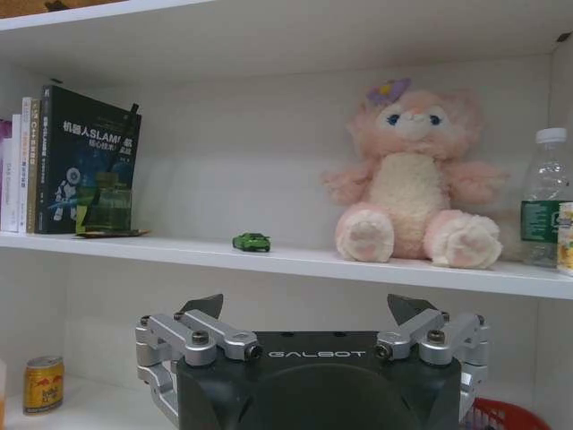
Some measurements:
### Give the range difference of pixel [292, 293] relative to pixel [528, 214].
207 mm

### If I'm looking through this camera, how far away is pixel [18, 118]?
607 mm

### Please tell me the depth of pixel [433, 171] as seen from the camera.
481 mm

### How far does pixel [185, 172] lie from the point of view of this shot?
721 mm

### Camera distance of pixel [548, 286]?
340 mm

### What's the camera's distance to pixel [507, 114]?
557 mm

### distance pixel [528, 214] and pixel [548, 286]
144 mm

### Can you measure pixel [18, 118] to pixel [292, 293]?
573 mm

